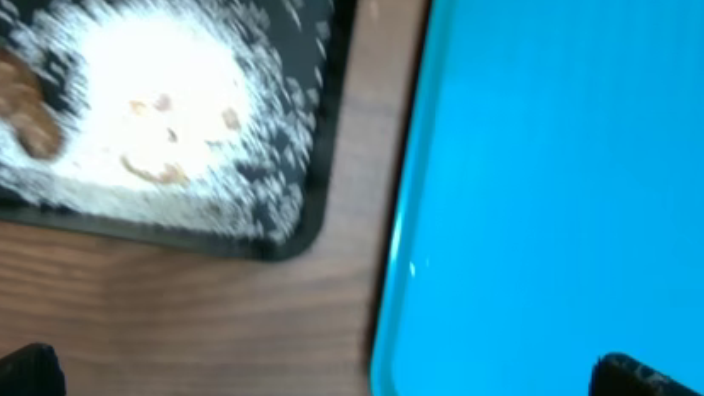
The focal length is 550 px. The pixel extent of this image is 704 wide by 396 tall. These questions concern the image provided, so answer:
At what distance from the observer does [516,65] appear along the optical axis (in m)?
0.333

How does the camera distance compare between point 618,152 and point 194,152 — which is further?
point 618,152

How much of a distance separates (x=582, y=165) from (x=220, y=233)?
21.7cm

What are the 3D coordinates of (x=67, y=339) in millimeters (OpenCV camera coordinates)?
(-151, 75, 287)

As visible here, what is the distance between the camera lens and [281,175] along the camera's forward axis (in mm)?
306

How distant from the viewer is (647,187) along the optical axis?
0.344m

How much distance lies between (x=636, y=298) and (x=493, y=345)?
0.094 metres

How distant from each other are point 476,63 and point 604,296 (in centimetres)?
15.8

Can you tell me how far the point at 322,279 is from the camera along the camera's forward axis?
0.311 meters

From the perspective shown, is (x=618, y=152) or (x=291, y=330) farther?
(x=618, y=152)

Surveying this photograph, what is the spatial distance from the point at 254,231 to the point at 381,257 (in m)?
0.074

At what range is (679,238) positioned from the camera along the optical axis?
34.6cm

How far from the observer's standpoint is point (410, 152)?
1.007 feet

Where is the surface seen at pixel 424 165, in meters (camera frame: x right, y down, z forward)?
(0.041, -0.019, 0.319)

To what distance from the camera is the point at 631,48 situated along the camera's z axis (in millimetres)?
347

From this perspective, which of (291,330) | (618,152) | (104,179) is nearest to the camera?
(104,179)

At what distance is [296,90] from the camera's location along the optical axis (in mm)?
309

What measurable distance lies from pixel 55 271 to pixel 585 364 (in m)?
0.304

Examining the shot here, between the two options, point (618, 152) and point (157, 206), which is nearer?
point (157, 206)

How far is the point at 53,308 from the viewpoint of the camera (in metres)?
0.287

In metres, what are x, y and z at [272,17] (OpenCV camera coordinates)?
(-0.045, -0.102, 0.308)

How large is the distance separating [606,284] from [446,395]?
0.116 metres

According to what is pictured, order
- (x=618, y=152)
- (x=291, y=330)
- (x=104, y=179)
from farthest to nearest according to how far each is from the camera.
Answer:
(x=618, y=152), (x=291, y=330), (x=104, y=179)
